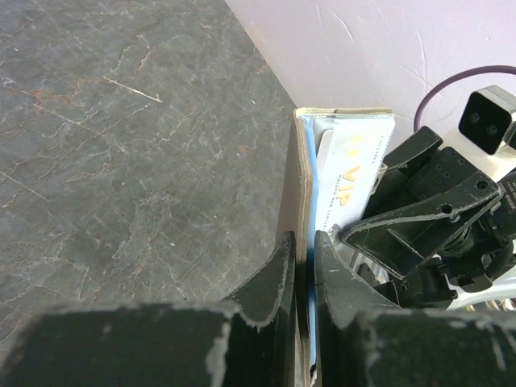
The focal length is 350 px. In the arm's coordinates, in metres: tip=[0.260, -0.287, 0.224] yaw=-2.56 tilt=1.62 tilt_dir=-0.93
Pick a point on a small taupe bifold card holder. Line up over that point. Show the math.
Small taupe bifold card holder: pixel (353, 116)
Spot straight below the gripper: (92, 357)
Offset right in the image ≈ 0.005 m
Offset up in the image ≈ 0.068 m
Image right, in the arm's axes = (cos(yaw), sin(yaw)) = (cos(-2.56), sin(-2.56)) = (-0.836, -0.549)
Image up, in the arm's axes = (-sin(yaw), cos(yaw)) = (0.549, -0.836)
Move = offset right * image right + offset up * image up = 0.005 * (-0.836, -0.549) + 0.068 * (0.549, -0.836) = (0.033, -0.060) m
New position = tip + move = (0.260, -0.287) + (0.033, -0.060) = (0.293, -0.347) m
Length of the move = sqrt(0.033^2 + (-0.060)^2) = 0.068 m
Already lined up (within 0.02 m)? 0.068 >= 0.02, so no
